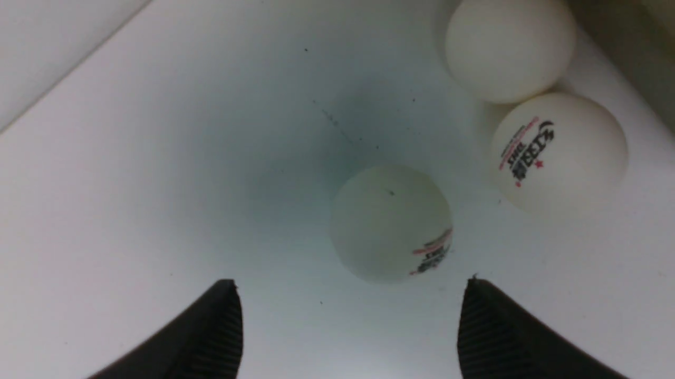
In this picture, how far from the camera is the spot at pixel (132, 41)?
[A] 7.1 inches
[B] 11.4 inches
[A] 7.1 inches
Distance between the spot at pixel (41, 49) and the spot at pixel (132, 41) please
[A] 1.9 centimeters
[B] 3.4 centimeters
[B] 3.4 centimeters
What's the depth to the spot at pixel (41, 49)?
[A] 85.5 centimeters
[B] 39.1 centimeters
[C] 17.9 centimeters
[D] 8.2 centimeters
[C] 17.9 centimeters
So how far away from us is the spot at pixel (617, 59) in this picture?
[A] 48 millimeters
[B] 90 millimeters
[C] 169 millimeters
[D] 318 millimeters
[C] 169 millimeters
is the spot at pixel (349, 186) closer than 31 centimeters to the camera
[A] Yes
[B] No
[A] Yes
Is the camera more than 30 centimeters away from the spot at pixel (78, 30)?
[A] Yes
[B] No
[B] No
